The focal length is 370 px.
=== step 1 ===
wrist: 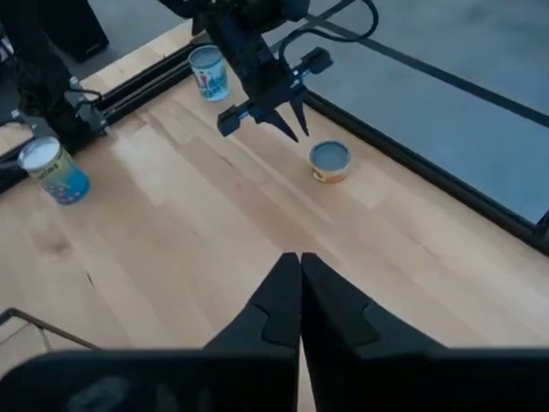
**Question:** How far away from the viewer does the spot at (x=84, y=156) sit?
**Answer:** 70.6 centimetres

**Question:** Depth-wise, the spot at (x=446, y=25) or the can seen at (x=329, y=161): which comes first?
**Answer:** the can seen at (x=329, y=161)

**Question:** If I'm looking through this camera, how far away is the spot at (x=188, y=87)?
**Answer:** 78.3 centimetres

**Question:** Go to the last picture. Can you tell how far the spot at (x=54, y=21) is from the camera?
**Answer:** 228.3 centimetres

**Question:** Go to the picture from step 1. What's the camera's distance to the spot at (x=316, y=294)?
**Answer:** 8.5 centimetres

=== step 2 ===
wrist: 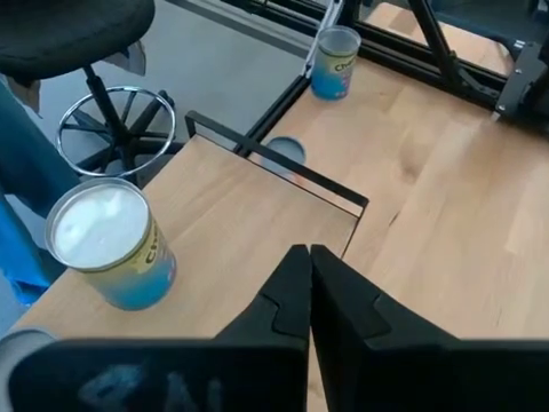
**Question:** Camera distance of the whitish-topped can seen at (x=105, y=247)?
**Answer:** 23.3 centimetres

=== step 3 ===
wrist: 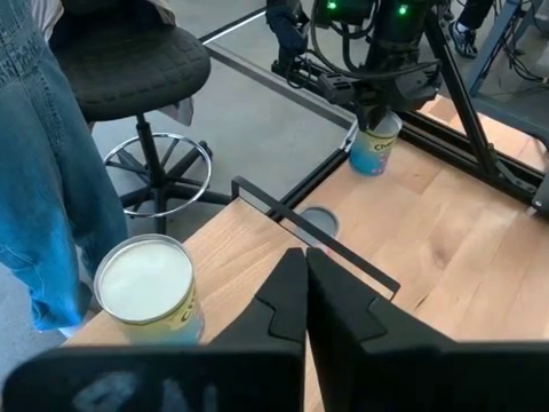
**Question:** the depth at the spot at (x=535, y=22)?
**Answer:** 258.1 centimetres

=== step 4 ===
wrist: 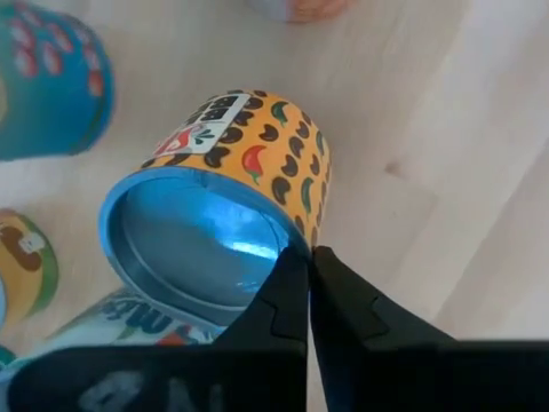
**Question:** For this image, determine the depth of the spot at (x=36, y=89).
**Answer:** 12.8 centimetres

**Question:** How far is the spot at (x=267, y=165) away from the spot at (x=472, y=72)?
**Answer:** 23.9 centimetres

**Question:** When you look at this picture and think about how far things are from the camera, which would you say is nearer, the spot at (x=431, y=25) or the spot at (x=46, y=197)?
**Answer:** the spot at (x=46, y=197)

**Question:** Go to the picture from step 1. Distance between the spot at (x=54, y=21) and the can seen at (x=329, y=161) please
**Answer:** 249.8 centimetres

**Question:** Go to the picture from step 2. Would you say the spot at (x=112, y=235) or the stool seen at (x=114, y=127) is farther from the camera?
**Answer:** the stool seen at (x=114, y=127)

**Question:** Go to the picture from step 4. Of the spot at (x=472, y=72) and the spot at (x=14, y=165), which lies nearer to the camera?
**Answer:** the spot at (x=14, y=165)

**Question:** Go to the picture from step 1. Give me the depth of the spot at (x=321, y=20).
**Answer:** 232.9 centimetres

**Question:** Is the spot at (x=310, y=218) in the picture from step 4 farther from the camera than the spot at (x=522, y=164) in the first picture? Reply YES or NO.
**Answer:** NO

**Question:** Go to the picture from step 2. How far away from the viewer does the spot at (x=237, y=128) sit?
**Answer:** 159.1 centimetres

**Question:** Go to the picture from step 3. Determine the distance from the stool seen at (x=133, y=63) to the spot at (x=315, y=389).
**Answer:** 100.5 centimetres

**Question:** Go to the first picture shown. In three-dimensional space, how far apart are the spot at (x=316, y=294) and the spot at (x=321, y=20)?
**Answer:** 255.7 centimetres

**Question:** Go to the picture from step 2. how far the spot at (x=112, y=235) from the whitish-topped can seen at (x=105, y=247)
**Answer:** 0.9 centimetres

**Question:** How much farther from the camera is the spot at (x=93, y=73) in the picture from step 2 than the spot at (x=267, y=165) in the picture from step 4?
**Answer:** 106.6 centimetres

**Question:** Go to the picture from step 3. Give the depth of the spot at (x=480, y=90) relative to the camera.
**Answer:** 203.8 centimetres

